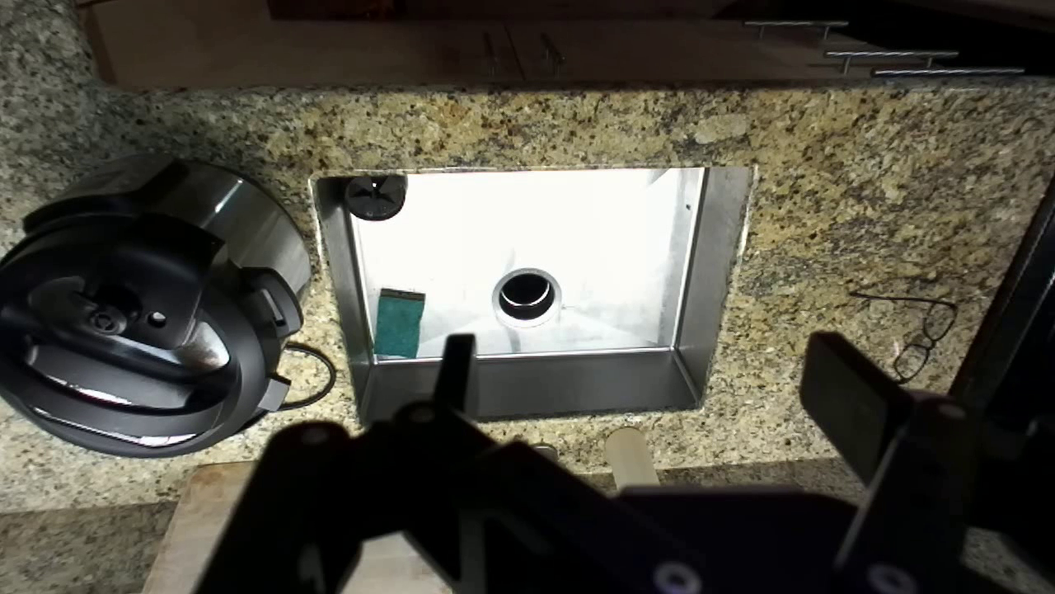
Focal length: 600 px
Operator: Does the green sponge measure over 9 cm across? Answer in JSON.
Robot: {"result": false}
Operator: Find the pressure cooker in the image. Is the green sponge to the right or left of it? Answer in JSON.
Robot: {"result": "right"}
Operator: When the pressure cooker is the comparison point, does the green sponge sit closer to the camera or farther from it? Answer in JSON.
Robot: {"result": "farther"}
